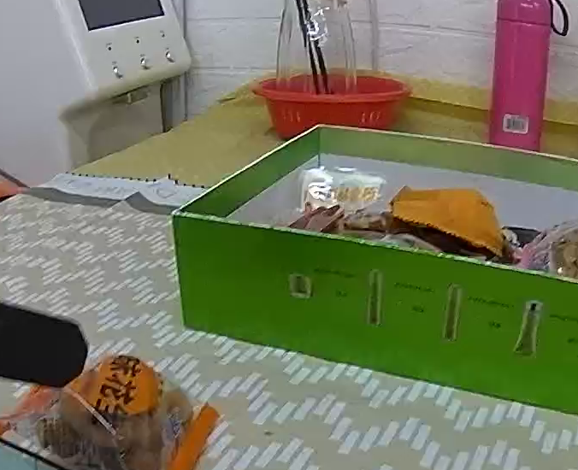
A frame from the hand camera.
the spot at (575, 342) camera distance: 258 mm
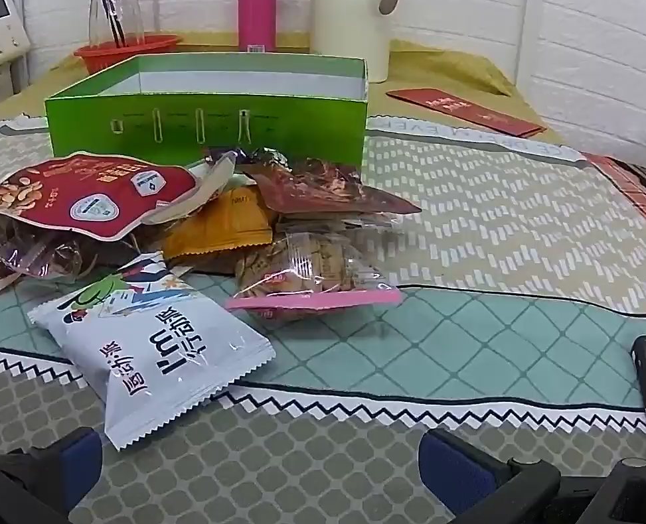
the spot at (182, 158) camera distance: 375 mm
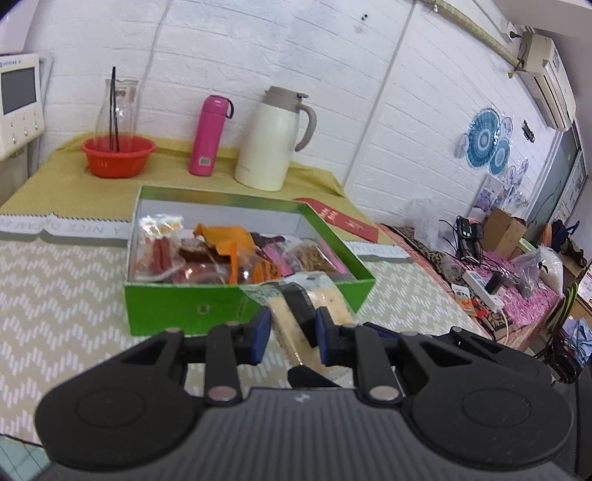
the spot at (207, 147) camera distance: 595 mm
